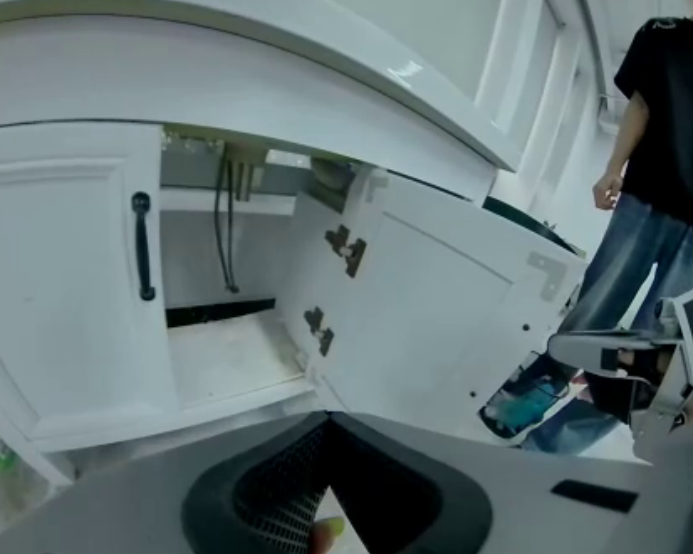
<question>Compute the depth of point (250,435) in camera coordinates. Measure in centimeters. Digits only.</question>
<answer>8.1</answer>
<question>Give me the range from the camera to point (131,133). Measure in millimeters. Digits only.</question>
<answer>164</answer>
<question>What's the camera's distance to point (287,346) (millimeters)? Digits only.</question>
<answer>600</answer>
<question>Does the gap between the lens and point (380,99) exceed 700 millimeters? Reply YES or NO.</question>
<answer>NO</answer>
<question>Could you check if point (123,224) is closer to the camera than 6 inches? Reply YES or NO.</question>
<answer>NO</answer>
